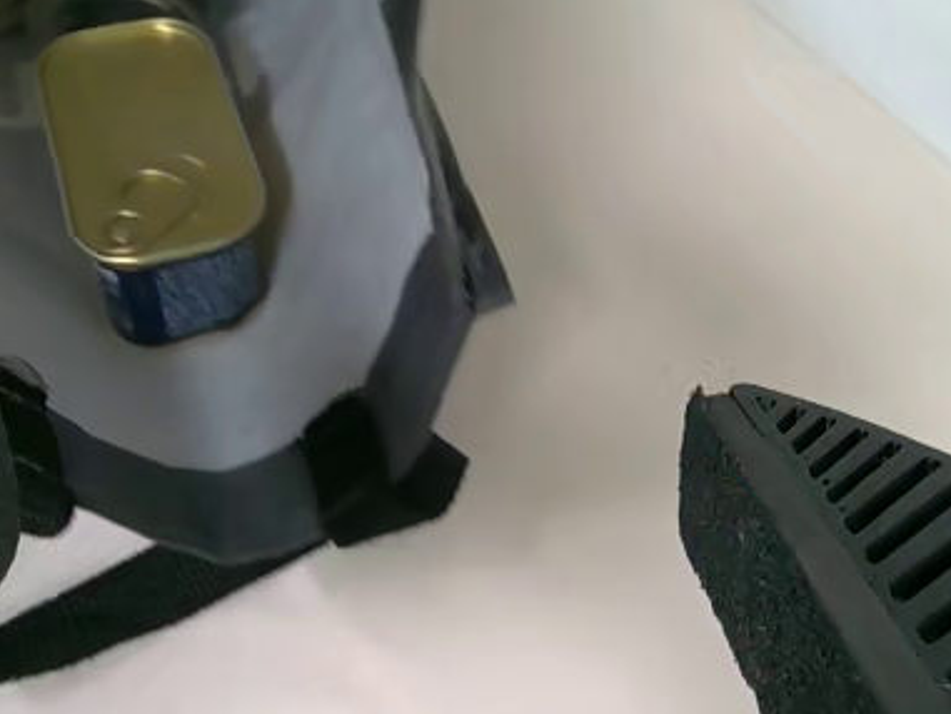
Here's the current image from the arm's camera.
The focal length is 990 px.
What's the depth to the gold-lidded tin near column 163, row 193?
A: 0.156 metres B: 0.290 metres C: 0.085 metres D: 0.536 metres
Answer:
B: 0.290 metres
I'd like the real length of the gold-lidded tin near column 163, row 193, please.
A: 0.104 metres B: 0.198 metres C: 0.055 metres D: 0.029 metres
Answer:
A: 0.104 metres
Hey, how wide's the gold-lidded tin near column 163, row 193?
A: 0.056 metres B: 0.031 metres
Answer:
A: 0.056 metres
